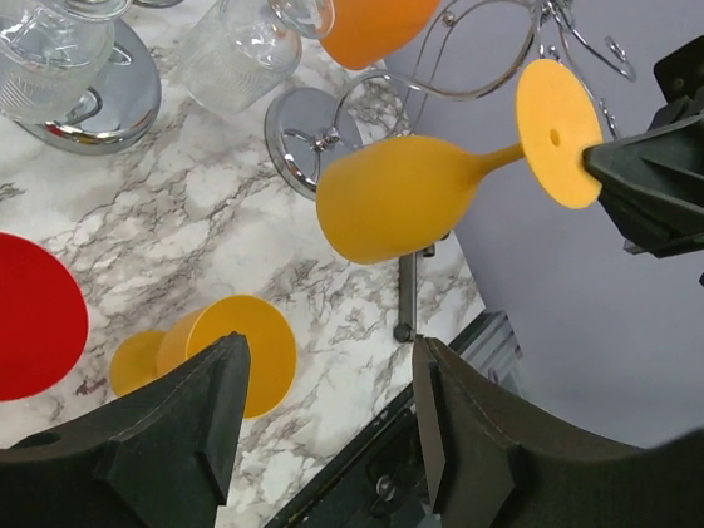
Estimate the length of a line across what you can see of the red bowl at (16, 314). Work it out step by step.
True span ≈ 8.1 cm
Opposite edges: (17, 237), (17, 398)
Apparent span = 398 − 237 = 161 px
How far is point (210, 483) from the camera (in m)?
0.109
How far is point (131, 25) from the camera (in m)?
0.490
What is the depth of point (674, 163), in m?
0.273
